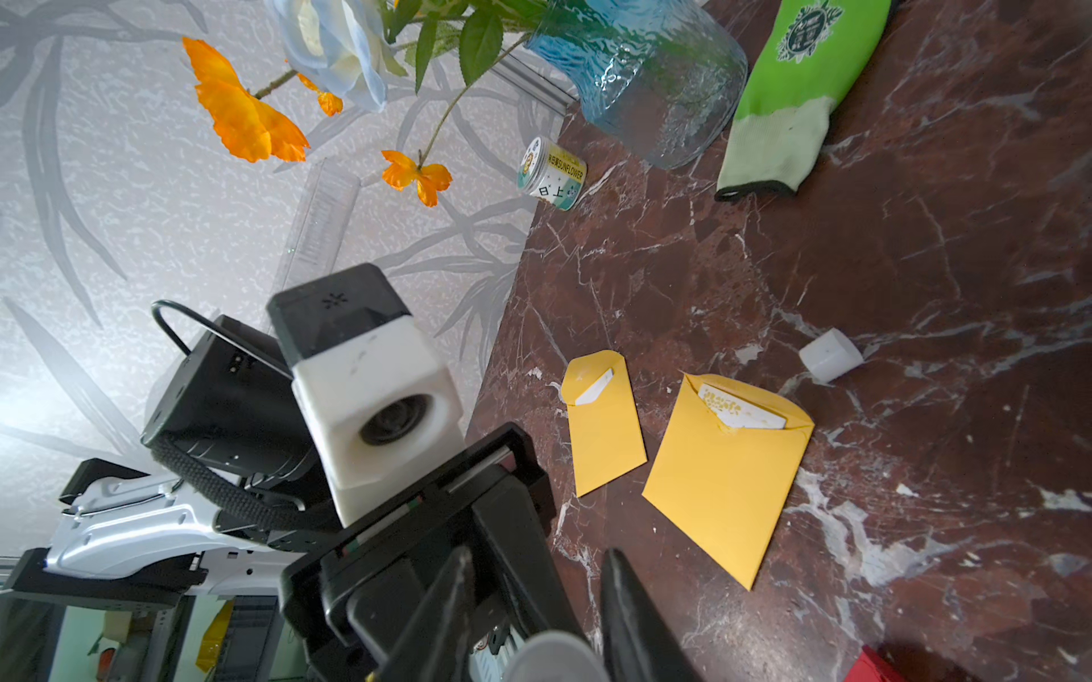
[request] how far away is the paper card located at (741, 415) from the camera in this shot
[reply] 28 centimeters.
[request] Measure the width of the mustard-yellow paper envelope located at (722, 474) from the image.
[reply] Around 10 centimeters across.
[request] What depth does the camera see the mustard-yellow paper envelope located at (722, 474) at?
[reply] Looks like 29 centimeters.
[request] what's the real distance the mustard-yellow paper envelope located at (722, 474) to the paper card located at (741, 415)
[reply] It's about 4 centimeters.
